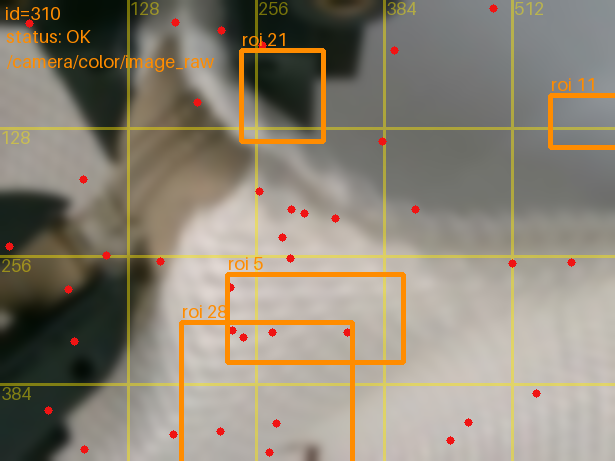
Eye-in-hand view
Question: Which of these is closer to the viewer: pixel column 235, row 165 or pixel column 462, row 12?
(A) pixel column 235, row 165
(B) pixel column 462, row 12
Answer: A

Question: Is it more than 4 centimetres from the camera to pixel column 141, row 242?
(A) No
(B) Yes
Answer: B

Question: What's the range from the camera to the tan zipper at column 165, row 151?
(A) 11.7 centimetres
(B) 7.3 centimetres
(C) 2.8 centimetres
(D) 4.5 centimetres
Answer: B

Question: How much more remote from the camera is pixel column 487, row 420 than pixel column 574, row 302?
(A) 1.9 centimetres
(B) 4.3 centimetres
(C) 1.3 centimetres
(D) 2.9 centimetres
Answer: B

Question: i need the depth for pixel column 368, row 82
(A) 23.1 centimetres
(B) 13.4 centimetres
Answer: B

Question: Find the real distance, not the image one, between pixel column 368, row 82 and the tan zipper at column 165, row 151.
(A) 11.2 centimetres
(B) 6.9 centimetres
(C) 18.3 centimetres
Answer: B

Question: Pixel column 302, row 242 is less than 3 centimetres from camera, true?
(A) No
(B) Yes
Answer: A

